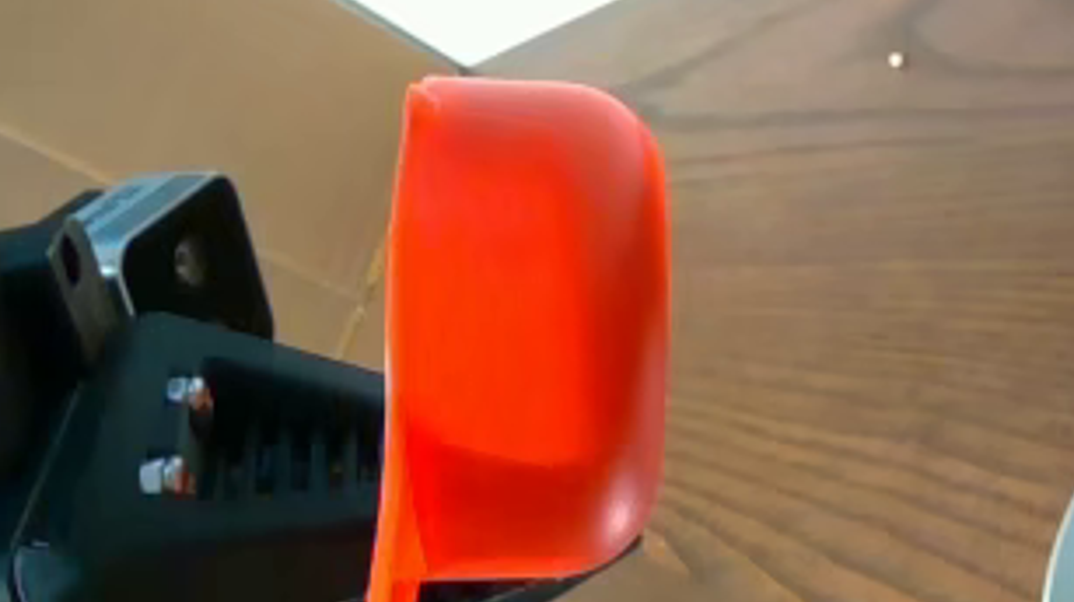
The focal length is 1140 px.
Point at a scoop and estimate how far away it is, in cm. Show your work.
Position in the image: (530, 180)
Endpoints: (382, 474), (651, 494)
Apparent size = √((651 − 382)² + (494 − 474)²) = 270 px
Actual size ≈ 2.9 cm
Distance = focal length × actual size ÷ apparent size = 1140 × 2.9 ÷ 270 = 12.2 cm
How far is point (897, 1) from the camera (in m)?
0.494
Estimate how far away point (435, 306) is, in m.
0.114
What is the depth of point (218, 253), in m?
0.209
